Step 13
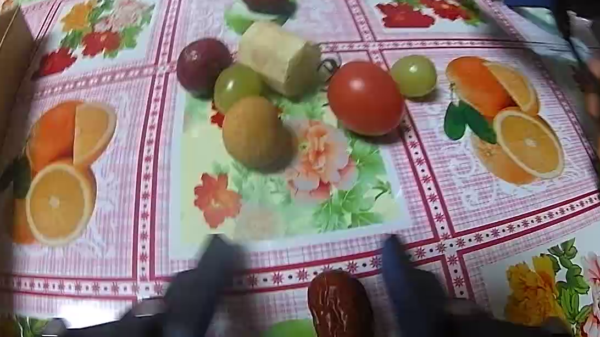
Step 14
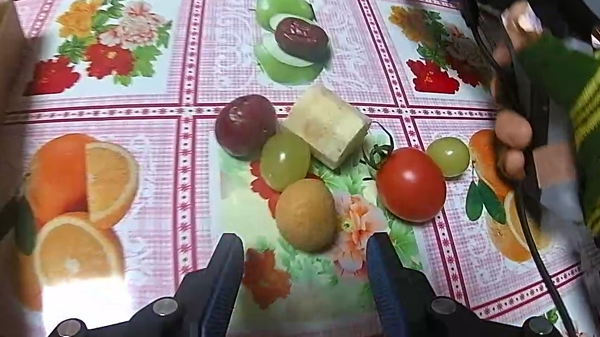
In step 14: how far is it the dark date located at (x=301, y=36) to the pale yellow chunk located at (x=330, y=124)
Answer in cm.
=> 7.0 centimetres
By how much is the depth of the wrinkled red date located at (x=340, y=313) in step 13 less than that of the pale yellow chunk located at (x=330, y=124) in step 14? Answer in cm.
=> 4.6 centimetres
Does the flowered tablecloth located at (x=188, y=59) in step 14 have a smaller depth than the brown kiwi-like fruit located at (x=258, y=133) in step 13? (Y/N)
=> N
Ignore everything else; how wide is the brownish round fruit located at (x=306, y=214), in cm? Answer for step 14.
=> 2.5 centimetres
